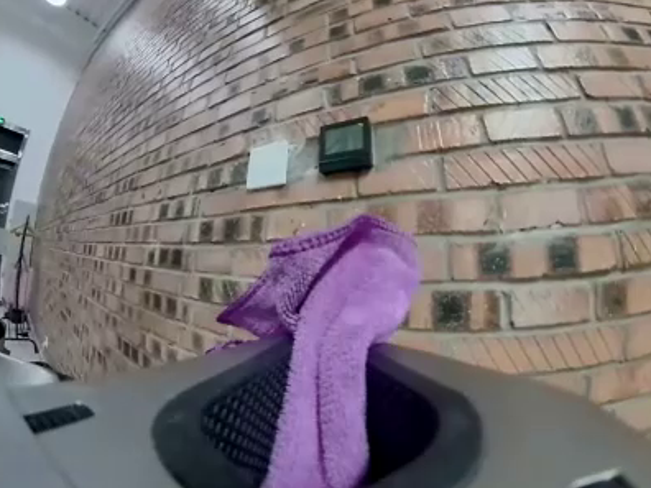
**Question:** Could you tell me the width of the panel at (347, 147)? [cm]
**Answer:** 9.1 centimeters.

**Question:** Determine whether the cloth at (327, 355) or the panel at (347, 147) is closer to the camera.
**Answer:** The cloth.

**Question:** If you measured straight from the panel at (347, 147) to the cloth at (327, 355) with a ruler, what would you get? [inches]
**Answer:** 13.6 inches.

